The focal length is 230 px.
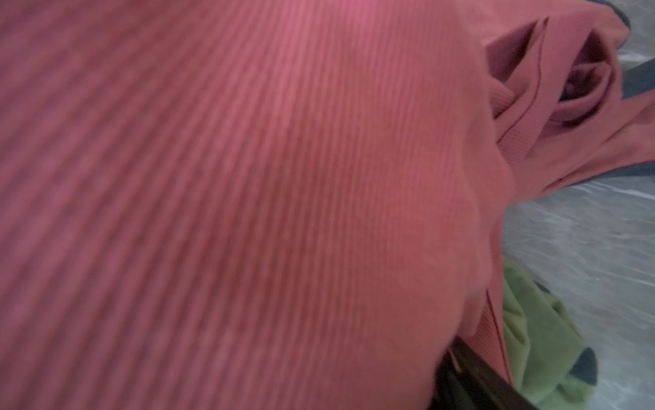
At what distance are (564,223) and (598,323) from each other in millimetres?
57

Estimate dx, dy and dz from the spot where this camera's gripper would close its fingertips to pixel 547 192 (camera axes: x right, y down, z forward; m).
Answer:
(0.156, -0.058, 0.067)

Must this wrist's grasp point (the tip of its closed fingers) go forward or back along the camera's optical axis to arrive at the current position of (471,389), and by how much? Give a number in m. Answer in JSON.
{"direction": "back", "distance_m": 0.029}

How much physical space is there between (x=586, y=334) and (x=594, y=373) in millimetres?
21

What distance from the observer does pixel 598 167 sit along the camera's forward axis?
0.486 ft

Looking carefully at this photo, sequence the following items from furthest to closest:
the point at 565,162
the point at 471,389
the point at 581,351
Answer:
the point at 565,162, the point at 581,351, the point at 471,389

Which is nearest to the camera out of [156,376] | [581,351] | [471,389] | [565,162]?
[156,376]

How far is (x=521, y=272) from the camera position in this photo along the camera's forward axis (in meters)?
0.140

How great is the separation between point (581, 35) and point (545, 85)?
0.034 m

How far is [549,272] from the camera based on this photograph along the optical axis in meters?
0.151

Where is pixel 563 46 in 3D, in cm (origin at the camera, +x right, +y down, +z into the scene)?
(12.2, -7.6, 11.9)

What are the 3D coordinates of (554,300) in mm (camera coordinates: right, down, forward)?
(135, 54, 136)

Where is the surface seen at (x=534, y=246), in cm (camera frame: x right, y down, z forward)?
(14.3, 2.7, 15.9)

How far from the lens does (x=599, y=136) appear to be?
0.138 metres

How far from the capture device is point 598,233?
0.478 feet

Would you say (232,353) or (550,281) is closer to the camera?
(232,353)

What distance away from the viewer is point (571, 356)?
0.121 m

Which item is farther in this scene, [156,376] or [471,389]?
[471,389]

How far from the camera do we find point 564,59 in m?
0.119

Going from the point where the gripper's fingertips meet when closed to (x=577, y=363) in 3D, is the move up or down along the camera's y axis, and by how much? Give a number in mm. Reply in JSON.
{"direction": "down", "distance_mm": 29}

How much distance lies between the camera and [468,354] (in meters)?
0.074

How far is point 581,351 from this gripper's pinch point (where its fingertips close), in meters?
0.138

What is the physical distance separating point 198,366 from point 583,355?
7.33 inches

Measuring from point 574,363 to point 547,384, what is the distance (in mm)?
18

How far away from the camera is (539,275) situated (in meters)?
0.153

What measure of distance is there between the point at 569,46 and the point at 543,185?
0.077m

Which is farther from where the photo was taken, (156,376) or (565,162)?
(565,162)
